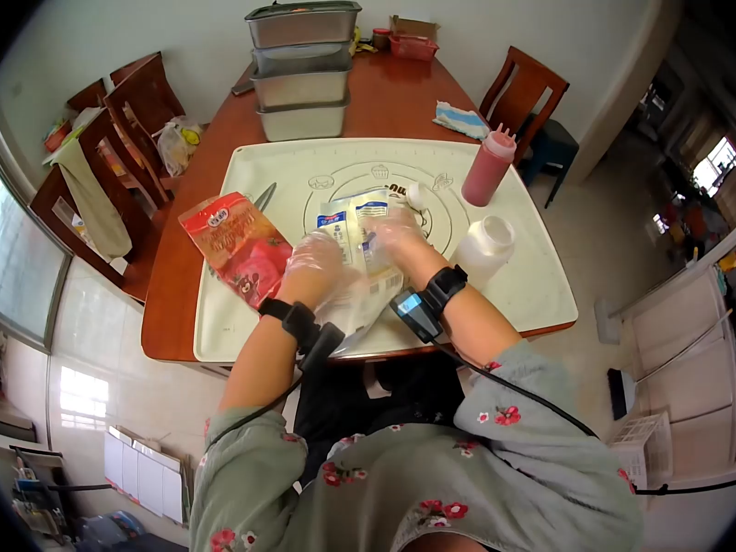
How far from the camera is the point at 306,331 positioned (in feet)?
1.024

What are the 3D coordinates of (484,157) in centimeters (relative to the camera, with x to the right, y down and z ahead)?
(21.1, -21.9, 45.5)

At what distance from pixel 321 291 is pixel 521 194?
535 mm

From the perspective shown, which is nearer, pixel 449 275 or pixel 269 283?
pixel 449 275

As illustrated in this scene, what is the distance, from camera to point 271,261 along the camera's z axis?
40.5 centimetres

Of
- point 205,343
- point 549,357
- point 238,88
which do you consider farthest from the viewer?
point 549,357

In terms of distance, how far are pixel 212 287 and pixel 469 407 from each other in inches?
16.45

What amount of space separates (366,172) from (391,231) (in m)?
0.245

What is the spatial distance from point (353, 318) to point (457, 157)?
46.6 centimetres

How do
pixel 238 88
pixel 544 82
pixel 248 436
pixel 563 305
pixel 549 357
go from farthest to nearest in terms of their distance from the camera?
pixel 549 357, pixel 544 82, pixel 238 88, pixel 563 305, pixel 248 436

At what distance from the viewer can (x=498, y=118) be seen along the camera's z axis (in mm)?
1260

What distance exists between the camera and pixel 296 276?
0.326 metres

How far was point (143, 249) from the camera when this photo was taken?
821 millimetres

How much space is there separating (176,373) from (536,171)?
7.312 feet

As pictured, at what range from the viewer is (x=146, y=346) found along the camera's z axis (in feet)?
1.199

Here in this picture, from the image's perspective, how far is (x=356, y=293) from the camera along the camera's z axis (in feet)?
1.405

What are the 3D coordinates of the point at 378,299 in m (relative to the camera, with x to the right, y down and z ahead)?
(0.015, 0.033, 0.398)

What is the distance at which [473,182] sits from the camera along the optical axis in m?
0.511

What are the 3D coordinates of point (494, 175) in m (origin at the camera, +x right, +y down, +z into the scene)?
(0.239, -0.194, 0.478)

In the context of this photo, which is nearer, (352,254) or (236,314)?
(236,314)

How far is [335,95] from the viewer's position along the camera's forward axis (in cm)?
52.2

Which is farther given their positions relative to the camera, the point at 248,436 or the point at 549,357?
the point at 549,357

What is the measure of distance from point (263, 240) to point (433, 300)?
0.278 metres
